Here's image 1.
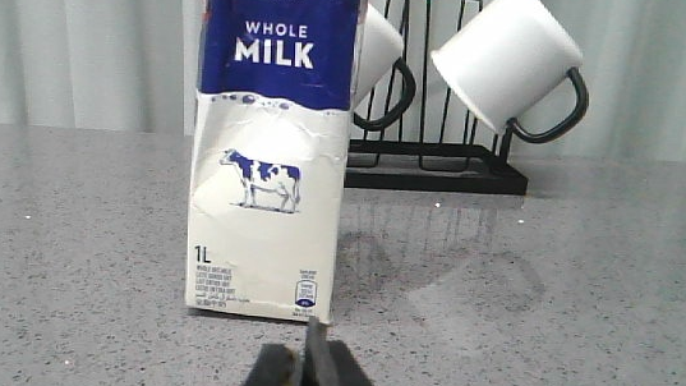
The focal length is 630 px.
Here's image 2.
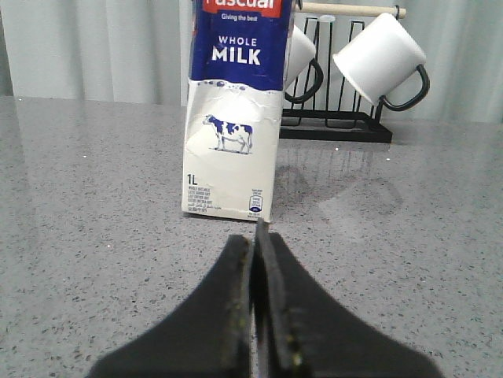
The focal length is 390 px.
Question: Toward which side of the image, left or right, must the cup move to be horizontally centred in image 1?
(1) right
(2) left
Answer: 2

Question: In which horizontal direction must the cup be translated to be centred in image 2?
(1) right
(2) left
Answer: 2

